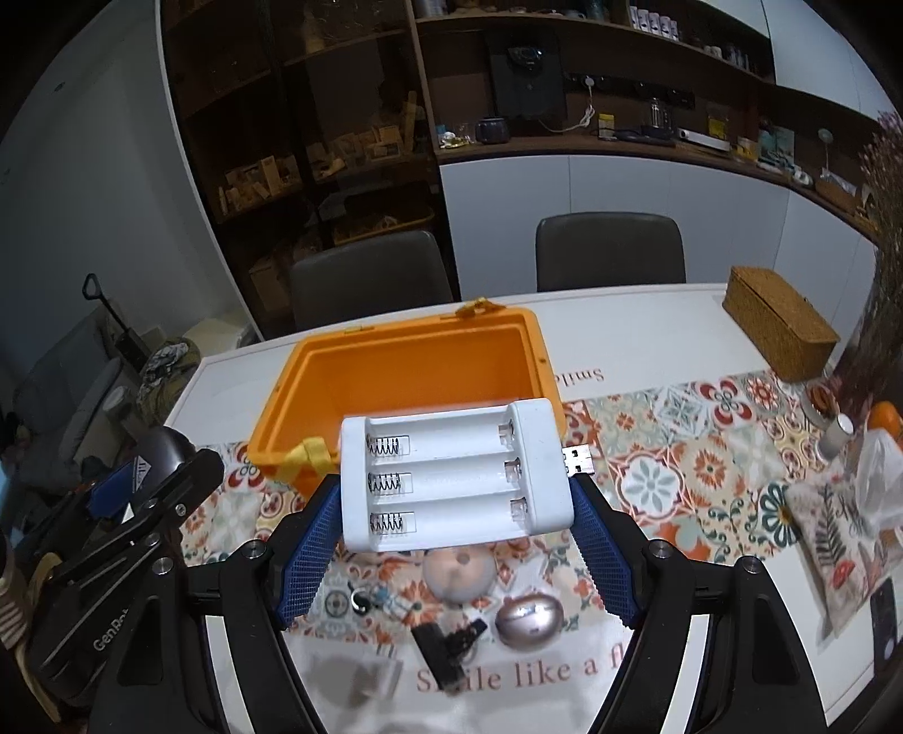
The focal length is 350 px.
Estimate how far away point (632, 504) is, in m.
0.348
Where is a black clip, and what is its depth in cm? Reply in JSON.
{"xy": [446, 641], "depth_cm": 25.6}
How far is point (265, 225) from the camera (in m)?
1.222
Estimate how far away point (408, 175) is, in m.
1.288
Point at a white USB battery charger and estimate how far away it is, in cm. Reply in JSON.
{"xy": [455, 480], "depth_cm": 11.4}
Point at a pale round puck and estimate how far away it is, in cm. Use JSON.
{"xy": [459, 576], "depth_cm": 29.7}
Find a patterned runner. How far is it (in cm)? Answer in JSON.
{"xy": [666, 469], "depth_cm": 36.8}
